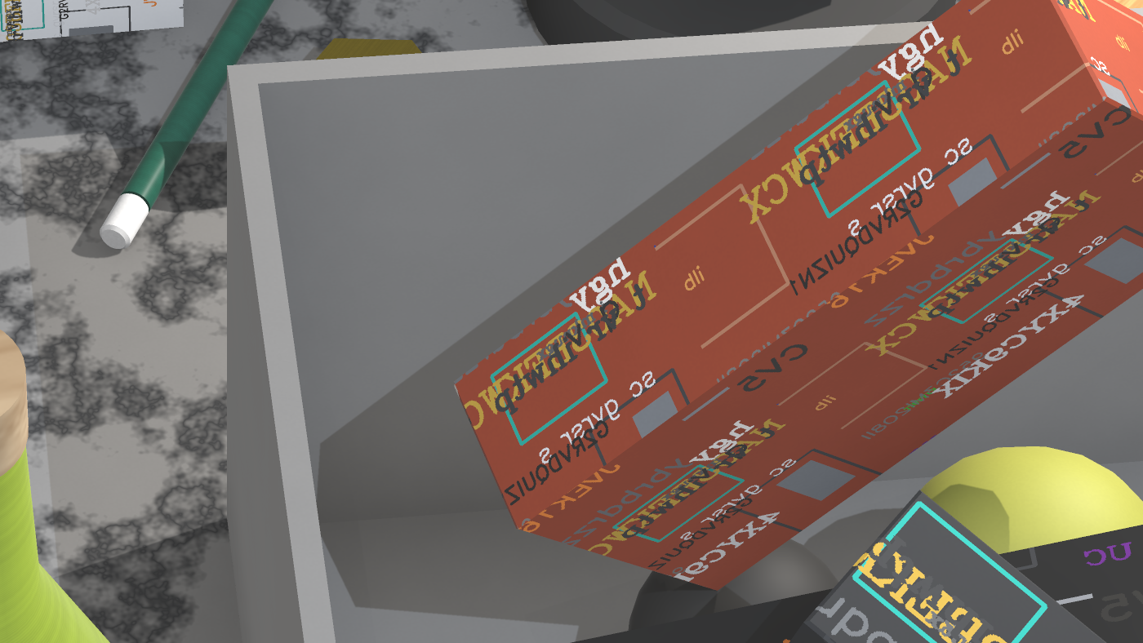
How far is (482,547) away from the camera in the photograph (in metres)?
1.276

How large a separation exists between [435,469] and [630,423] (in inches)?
6.99

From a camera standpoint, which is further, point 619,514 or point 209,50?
point 209,50

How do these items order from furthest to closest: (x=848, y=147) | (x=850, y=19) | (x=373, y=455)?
(x=850, y=19), (x=373, y=455), (x=848, y=147)

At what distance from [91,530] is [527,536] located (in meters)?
0.116

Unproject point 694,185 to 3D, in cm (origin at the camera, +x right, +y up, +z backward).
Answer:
(3.1, 3.4, -120.1)

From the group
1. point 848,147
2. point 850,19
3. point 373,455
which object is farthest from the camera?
point 850,19

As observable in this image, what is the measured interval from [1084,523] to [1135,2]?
34.0cm

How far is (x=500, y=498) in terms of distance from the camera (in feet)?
4.206

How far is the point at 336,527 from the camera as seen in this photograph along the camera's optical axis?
4.194ft

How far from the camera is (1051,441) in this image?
129.7 centimetres

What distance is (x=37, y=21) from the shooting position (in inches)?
54.82

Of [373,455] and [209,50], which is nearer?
[373,455]

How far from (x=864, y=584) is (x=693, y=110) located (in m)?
0.208

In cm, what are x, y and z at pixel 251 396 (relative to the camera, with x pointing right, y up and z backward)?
(-7.7, -1.8, -115.4)

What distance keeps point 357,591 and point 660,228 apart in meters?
0.198

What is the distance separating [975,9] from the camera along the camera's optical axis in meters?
1.070

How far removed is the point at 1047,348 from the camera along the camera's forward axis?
3.731 ft

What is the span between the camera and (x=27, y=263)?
1340 mm

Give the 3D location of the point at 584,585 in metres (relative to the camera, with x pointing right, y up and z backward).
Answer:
(0.004, -0.069, -1.270)

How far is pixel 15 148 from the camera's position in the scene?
4.491 feet

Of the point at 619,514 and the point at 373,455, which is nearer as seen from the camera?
the point at 619,514

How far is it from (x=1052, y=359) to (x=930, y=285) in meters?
0.190
